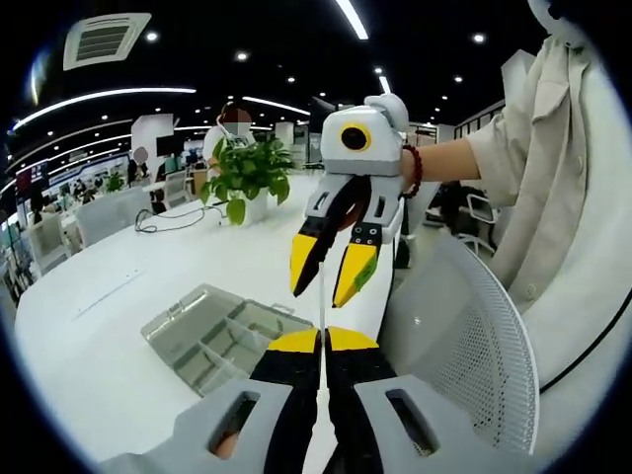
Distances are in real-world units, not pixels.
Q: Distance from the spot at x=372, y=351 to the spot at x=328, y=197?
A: 0.14 m.
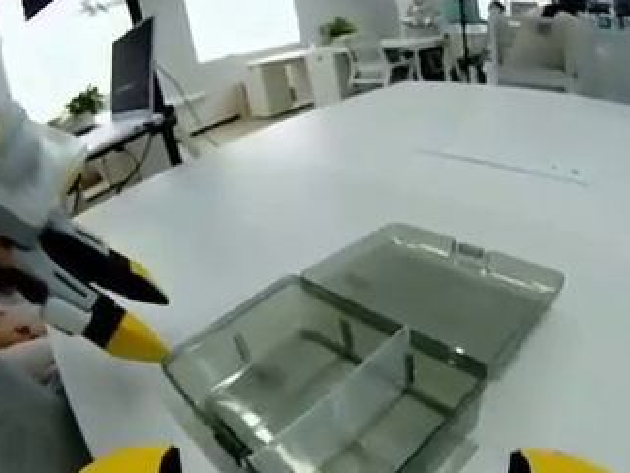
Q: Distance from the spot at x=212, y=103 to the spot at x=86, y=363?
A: 4.97 m.
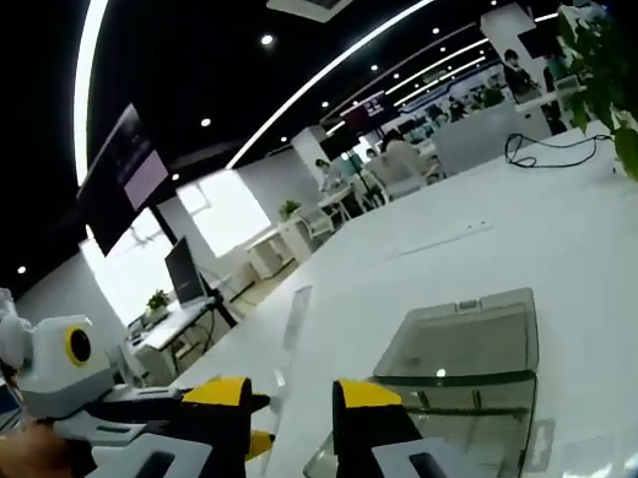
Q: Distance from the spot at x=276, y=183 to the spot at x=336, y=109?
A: 2.30 m.
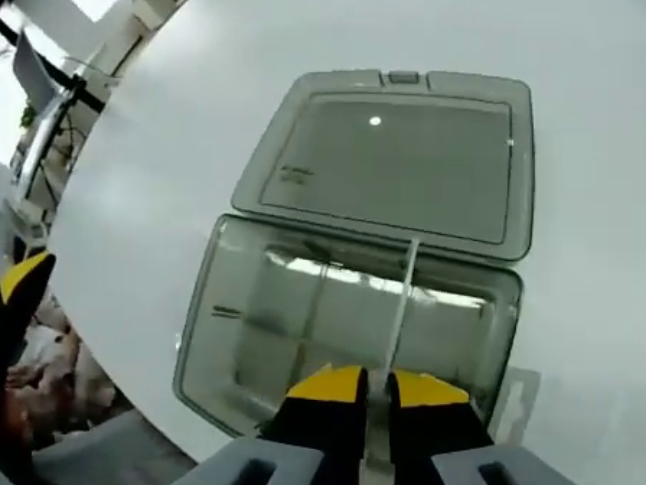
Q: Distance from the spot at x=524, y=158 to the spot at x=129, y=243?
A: 0.36 m.
